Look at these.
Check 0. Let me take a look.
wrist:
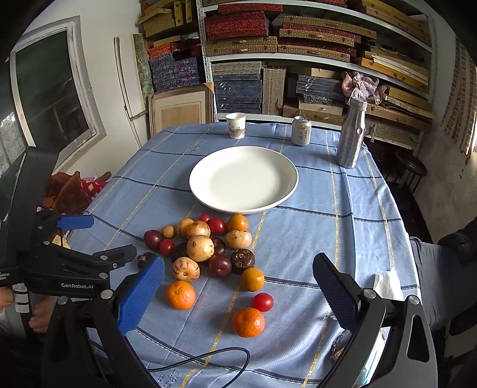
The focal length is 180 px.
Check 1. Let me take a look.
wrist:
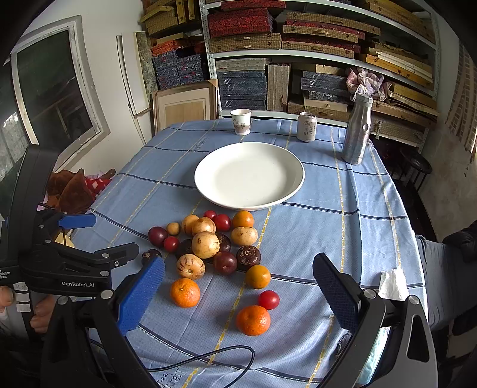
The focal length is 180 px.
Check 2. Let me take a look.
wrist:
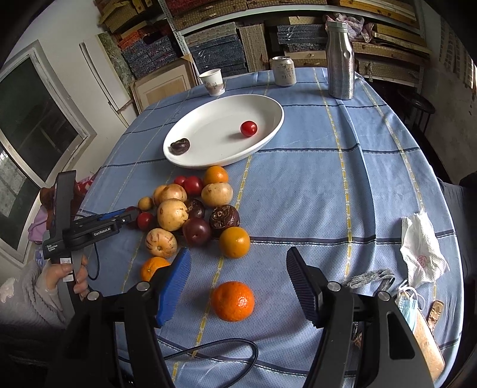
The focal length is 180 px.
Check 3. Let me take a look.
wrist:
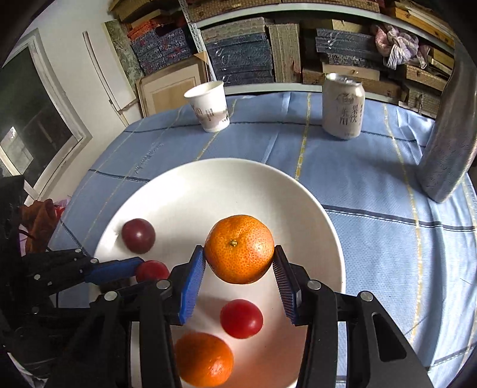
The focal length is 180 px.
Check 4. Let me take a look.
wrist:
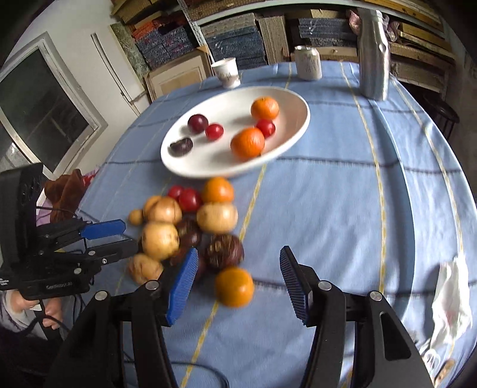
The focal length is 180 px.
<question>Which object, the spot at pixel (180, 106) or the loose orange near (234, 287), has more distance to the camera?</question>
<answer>The spot at pixel (180, 106).</answer>
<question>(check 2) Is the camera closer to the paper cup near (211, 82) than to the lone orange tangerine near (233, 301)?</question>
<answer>No.</answer>
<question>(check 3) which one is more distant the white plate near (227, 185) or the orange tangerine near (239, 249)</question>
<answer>The white plate.</answer>
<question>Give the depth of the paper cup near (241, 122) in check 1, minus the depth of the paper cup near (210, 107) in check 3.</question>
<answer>0.306 metres.</answer>
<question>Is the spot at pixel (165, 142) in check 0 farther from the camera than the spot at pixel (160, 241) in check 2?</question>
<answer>Yes.</answer>
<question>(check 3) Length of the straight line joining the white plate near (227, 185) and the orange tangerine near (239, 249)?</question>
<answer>0.111 metres.</answer>
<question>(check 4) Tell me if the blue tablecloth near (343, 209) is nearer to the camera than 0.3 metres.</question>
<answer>Yes.</answer>
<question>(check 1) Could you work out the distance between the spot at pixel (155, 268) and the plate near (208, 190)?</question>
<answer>0.315 metres.</answer>
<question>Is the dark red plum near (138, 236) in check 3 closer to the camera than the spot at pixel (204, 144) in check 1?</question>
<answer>Yes.</answer>
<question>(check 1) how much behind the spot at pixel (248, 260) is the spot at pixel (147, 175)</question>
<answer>0.224 metres.</answer>
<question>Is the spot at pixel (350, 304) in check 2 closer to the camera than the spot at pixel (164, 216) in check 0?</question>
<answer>Yes.</answer>
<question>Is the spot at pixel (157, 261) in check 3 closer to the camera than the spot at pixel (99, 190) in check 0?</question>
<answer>Yes.</answer>
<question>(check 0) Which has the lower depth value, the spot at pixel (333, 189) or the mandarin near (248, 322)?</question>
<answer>The mandarin near (248, 322).</answer>
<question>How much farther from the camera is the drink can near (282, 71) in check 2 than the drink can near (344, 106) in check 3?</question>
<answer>0.215 metres.</answer>
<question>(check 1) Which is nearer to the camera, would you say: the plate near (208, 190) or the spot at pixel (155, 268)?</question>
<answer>The spot at pixel (155, 268).</answer>
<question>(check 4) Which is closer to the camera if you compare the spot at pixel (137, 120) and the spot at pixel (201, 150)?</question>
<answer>The spot at pixel (201, 150).</answer>
